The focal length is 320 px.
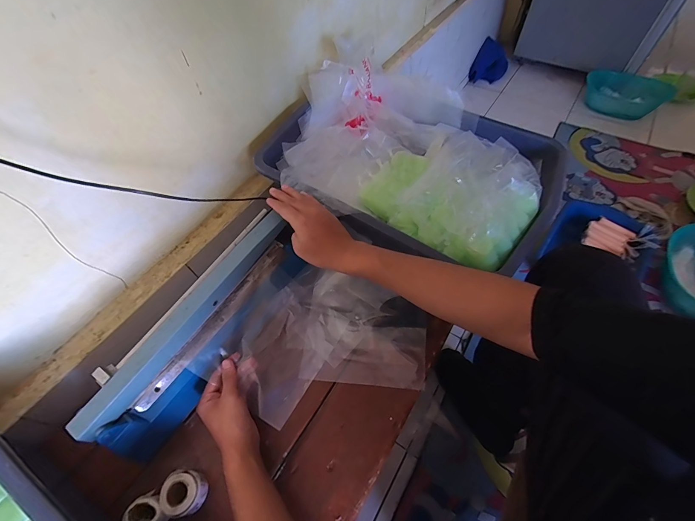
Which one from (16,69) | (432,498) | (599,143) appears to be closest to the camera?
(16,69)

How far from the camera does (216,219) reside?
62.7 cm

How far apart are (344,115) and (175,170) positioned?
1.157 feet

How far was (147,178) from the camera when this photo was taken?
0.492 m

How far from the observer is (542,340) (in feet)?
1.080

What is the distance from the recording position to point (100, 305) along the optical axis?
52.5cm

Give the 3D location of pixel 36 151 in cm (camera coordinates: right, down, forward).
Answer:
(-36.5, -12.8, 37.5)

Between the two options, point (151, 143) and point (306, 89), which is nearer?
point (151, 143)

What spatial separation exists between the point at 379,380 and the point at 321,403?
96 millimetres

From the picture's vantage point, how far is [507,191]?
1.524 ft

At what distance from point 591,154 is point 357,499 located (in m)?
1.404

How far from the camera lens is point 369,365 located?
507 millimetres

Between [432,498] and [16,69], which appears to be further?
[432,498]

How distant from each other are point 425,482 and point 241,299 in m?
0.535

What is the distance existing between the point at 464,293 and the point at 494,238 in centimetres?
11.9

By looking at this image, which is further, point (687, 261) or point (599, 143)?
point (599, 143)

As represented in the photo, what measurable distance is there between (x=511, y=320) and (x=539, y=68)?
1608 mm

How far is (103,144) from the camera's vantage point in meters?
0.429

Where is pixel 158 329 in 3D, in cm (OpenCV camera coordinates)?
(-24.5, 9.0, 41.2)

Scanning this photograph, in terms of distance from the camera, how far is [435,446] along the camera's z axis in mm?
680

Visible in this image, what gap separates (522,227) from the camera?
1.571 feet

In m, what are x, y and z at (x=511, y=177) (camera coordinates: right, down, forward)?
(0.241, -0.122, 0.465)

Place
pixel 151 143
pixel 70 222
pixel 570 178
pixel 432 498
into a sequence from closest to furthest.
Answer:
pixel 70 222, pixel 151 143, pixel 432 498, pixel 570 178
